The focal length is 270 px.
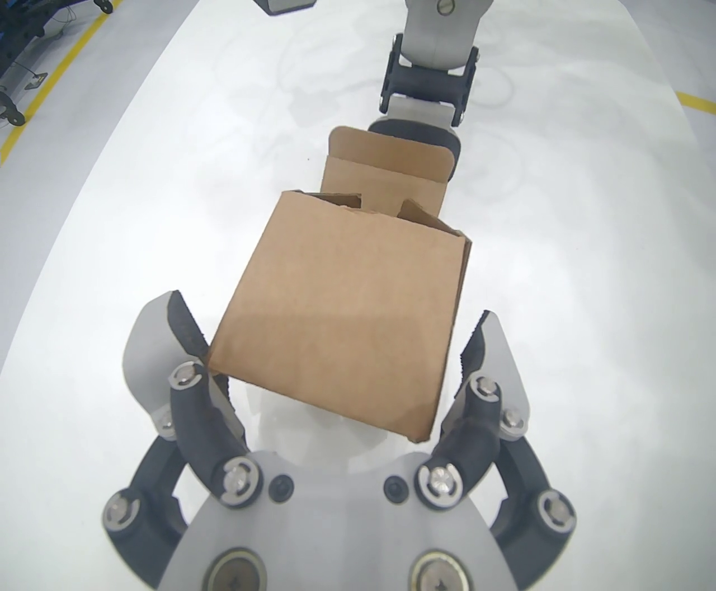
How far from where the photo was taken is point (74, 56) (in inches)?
51.18

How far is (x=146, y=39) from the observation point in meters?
1.28

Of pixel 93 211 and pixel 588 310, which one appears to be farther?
pixel 93 211

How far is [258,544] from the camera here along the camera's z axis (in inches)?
1.88

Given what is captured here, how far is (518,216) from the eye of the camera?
0.20 metres

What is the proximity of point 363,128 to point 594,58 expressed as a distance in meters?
0.31

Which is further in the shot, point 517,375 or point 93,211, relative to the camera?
point 93,211

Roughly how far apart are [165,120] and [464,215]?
0.28 m

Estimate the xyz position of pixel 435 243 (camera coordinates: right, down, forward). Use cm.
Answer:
(3.8, -2.3, 10.9)

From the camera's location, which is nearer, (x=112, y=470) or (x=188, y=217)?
(x=112, y=470)

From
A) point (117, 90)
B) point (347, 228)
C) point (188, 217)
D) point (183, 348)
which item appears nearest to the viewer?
point (183, 348)

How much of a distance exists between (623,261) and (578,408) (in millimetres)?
125

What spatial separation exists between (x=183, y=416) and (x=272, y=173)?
20.1 centimetres

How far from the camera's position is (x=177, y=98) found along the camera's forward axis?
24.7 centimetres

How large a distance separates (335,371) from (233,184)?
0.19 metres

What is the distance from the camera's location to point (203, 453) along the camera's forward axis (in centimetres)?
6.4

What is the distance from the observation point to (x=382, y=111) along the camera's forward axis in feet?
0.51

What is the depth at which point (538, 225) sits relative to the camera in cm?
20.3

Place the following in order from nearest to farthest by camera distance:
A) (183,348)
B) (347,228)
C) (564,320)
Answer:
(183,348)
(347,228)
(564,320)

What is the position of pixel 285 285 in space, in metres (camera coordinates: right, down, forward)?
(-0.021, -0.006, 0.102)

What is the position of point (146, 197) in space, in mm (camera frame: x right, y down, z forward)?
(-161, -84, 212)

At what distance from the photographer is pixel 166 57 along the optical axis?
267 mm

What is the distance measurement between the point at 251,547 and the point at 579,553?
0.20 m
